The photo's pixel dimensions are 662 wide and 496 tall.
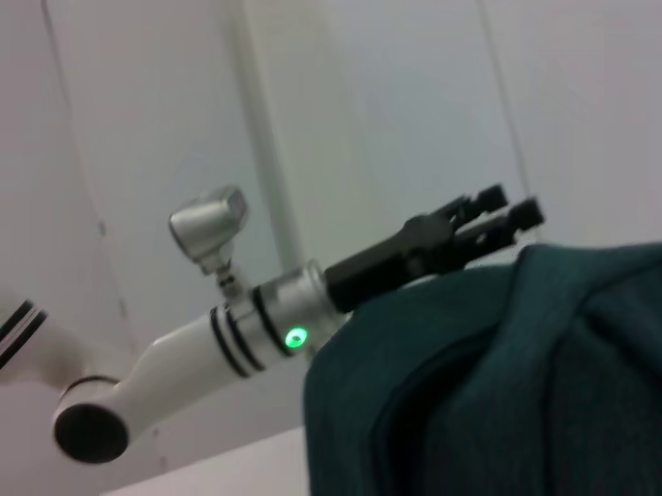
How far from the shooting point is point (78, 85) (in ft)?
4.037

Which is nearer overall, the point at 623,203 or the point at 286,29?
the point at 623,203

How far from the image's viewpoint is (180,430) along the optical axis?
1178mm

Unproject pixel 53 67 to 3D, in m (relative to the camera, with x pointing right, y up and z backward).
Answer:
(-0.553, 0.356, -1.230)

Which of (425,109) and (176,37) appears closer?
(425,109)

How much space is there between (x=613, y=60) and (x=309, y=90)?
1.962 feet

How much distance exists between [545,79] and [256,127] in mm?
740

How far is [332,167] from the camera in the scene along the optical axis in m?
1.056

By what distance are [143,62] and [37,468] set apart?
796 mm

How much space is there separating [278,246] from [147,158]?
12.01 inches

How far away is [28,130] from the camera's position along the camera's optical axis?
1.205m

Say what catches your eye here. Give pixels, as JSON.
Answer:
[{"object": "bag", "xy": [517, 383]}]

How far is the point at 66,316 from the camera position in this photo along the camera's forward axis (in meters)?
1.178

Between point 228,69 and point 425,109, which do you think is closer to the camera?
point 425,109

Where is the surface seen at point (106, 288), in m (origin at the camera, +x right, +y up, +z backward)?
(-0.436, -0.072, -1.186)

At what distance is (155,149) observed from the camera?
1.223m

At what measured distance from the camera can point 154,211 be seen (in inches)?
47.10

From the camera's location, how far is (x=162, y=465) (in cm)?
121.9
